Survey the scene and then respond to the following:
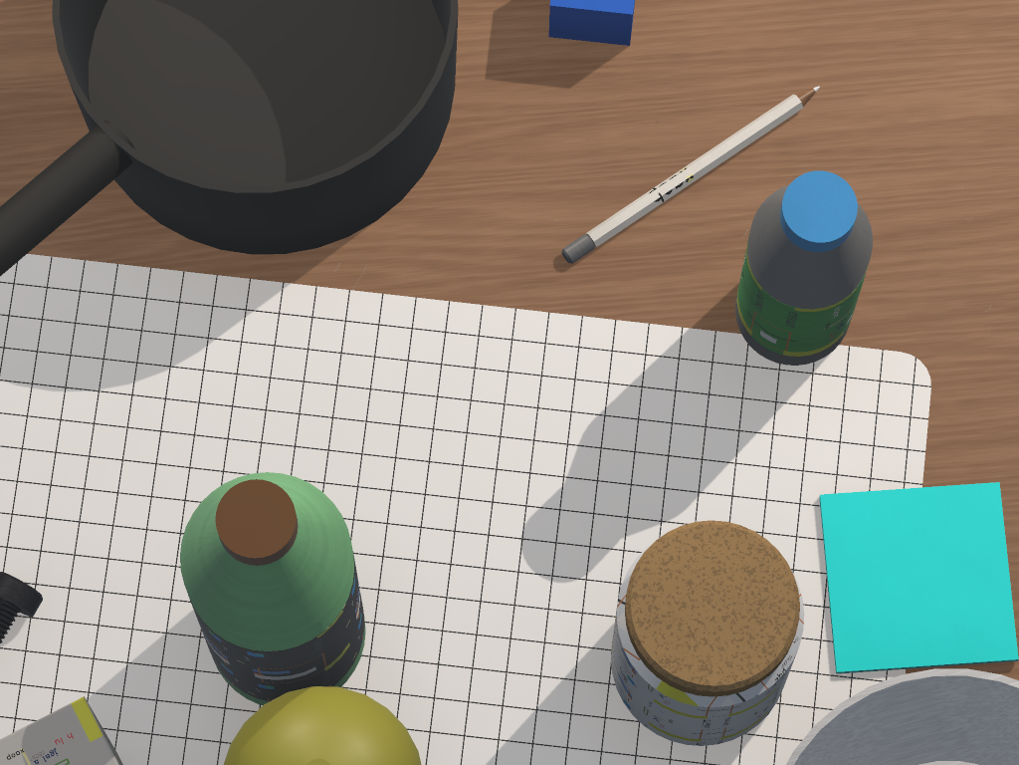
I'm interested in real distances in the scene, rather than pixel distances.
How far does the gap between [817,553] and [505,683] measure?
0.475 feet

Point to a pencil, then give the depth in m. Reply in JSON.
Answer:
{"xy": [686, 175], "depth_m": 1.679}

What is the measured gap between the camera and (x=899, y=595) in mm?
1632

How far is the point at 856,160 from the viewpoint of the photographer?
5.539 feet

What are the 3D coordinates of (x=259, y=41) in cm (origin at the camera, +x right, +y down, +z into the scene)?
(-11.1, -15.1, 169.8)

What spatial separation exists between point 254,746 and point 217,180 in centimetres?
27.0

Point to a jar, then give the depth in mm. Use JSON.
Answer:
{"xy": [706, 633], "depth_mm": 1513}

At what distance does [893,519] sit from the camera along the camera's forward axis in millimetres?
1640

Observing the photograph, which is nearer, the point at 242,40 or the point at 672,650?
the point at 672,650

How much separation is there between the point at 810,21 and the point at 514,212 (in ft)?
0.520

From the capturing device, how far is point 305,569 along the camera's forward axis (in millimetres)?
1460

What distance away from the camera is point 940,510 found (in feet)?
5.384

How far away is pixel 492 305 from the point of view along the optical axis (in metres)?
1.671

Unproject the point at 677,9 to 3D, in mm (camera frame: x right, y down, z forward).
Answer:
(74, -165, 1707)

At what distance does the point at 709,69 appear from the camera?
1.699 metres

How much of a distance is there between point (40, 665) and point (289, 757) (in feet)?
0.470

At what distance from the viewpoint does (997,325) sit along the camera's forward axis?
1.669 metres

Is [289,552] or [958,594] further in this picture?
[958,594]
